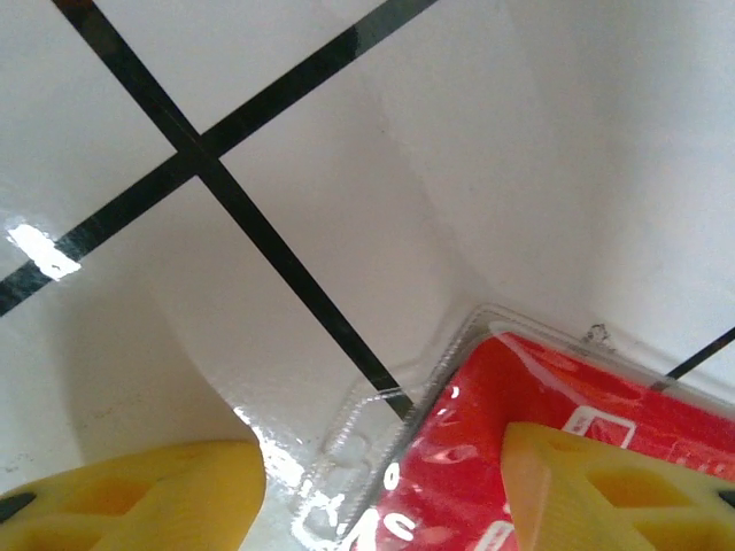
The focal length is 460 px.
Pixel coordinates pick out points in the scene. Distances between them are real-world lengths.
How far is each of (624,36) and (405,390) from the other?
0.220ft

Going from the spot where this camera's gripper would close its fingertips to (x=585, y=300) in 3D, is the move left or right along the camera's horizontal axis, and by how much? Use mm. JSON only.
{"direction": "right", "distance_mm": 40}

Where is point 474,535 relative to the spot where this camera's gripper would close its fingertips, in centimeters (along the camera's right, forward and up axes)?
(2.3, 0.5, -2.2)

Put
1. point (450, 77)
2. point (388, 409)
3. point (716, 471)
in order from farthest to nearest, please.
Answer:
point (716, 471), point (388, 409), point (450, 77)

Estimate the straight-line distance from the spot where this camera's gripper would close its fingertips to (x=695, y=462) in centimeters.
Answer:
7.5

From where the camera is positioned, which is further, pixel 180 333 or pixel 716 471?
pixel 716 471

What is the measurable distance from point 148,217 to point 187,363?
0.024m

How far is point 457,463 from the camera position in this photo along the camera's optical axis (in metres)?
0.090

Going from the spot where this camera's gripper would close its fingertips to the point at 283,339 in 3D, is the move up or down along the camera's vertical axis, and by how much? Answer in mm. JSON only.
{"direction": "up", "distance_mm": 24}

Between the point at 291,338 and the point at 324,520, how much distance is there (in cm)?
4.3

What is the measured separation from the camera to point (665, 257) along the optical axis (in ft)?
0.281

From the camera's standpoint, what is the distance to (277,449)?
0.082 m

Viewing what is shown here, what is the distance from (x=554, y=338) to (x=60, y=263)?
83mm

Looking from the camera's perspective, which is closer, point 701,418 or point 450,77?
point 450,77

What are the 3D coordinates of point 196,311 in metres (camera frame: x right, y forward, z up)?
(-0.025, 0.069, -0.005)

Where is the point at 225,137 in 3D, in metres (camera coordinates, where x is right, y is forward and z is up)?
(-0.019, 0.060, 0.019)

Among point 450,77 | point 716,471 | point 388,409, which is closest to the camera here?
point 450,77

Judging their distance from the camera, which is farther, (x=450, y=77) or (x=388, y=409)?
(x=388, y=409)

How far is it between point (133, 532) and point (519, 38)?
0.083m

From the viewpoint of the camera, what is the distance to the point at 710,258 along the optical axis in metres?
0.088

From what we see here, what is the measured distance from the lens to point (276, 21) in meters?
0.056

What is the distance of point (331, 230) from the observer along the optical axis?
0.225 feet

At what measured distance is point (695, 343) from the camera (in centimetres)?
9.7

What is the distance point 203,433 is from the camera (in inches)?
3.03

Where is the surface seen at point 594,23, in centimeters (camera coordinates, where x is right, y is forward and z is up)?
(3.3, 6.6, 3.7)

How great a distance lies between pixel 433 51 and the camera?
0.204ft

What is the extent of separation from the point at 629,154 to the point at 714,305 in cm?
4.3
